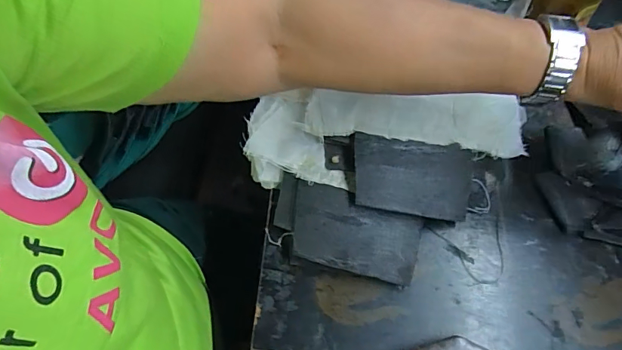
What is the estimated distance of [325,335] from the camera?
1.148ft

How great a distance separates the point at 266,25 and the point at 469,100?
189mm

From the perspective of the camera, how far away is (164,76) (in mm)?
252

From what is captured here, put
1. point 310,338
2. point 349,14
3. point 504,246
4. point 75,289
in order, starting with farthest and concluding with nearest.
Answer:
point 504,246 → point 310,338 → point 349,14 → point 75,289

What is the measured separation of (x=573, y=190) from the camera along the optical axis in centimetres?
39.6

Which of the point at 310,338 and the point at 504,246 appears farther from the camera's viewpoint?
the point at 504,246

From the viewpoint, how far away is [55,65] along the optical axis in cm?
21.7

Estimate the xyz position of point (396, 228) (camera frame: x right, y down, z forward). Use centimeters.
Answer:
(7.2, 4.5, 36.4)

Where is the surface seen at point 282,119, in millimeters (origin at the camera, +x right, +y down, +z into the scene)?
(-27, -52, 410)

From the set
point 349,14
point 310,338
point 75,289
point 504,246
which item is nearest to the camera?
point 75,289

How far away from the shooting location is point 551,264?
0.376 meters

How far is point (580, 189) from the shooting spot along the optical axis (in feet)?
1.295

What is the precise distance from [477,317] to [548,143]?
0.601ft

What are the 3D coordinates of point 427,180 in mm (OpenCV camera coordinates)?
(98, 5, 364)

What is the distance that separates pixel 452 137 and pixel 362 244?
0.398ft

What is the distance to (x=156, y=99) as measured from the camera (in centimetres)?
29.0

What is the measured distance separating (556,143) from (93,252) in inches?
15.92

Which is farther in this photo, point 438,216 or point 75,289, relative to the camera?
point 438,216

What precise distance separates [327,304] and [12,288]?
227 millimetres

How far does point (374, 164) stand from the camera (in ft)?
1.173

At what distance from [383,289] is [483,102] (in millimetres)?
182

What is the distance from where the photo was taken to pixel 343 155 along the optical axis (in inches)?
14.79
